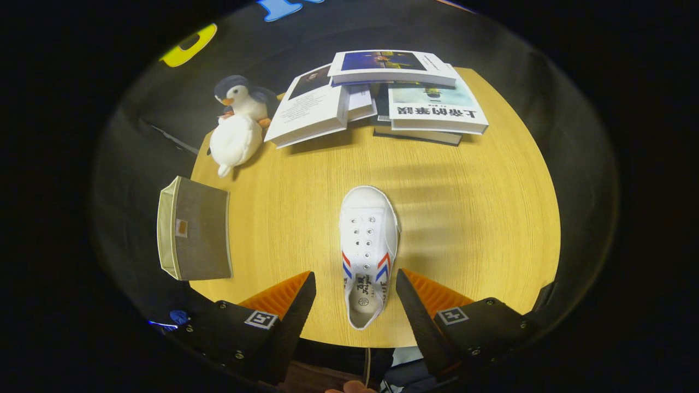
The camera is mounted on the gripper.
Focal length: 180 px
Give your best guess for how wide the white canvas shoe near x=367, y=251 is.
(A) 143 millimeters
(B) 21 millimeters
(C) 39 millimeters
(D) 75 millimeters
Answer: (D)
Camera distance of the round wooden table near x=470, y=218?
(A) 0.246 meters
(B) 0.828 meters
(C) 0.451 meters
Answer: (A)
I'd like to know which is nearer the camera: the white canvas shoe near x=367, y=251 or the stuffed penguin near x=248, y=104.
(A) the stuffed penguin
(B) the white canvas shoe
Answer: (B)
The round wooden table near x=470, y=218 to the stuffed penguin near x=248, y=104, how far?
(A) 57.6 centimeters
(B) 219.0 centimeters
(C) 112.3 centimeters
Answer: (A)
